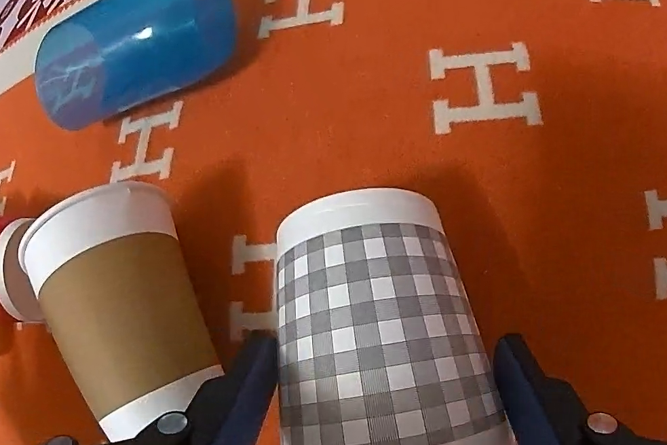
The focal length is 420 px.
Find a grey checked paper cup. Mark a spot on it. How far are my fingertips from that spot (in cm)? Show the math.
Where the fingertips would meet: at (389, 354), depth ≈ 12.9 cm
Grey checked paper cup: at (385, 350), depth ≈ 9.3 cm
Ahead = object depth − fingertip depth = 9.3 − 12.9 = -3.6 cm
Right of the fingertips ≈ -0.1 cm
Down from the fingertips ≈ -1.1 cm
Straight-line distance = √(ahead² + right² + down²) = √((-3.6)² + (-0.1)² + (-1.1)²) = 3.8 cm
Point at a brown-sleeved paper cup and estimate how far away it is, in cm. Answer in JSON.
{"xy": [123, 296], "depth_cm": 11.5}
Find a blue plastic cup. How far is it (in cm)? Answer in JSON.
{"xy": [137, 45], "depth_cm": 15.1}
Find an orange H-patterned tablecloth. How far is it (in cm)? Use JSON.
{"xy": [605, 58], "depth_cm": 16.3}
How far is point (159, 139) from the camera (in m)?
0.189
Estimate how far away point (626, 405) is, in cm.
13.2
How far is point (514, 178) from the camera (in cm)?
15.8
